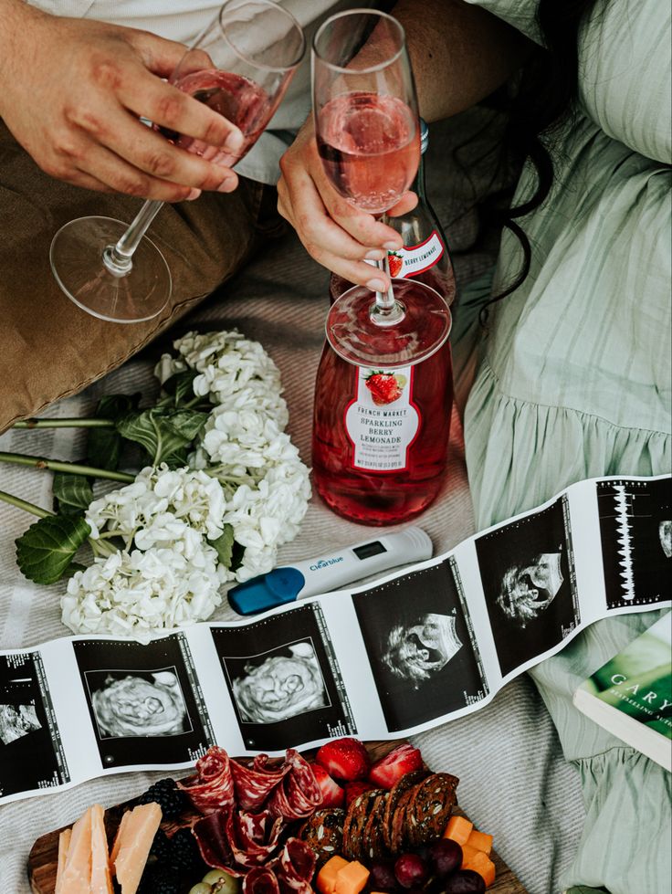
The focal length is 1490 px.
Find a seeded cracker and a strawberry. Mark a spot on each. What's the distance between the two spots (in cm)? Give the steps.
Seeded cracker: pixel (395, 798), depth ≈ 91.1 cm
Strawberry: pixel (344, 759), depth ≈ 95.6 cm
Difference in the image plane ≈ 3.4 cm
Depth difference = 95.6 - 91.1 = 4.5 cm
Straight-line distance = sqrt(difference in the image plane^2 + depth difference^2) = sqrt(3.4^2 + 4.5^2) = 5.6 cm
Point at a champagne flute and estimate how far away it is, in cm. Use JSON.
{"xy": [372, 176], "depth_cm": 80.9}
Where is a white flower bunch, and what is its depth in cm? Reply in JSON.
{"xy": [195, 501], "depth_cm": 100.5}
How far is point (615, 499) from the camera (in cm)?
98.3
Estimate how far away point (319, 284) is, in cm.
124.9
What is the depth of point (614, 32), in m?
0.910
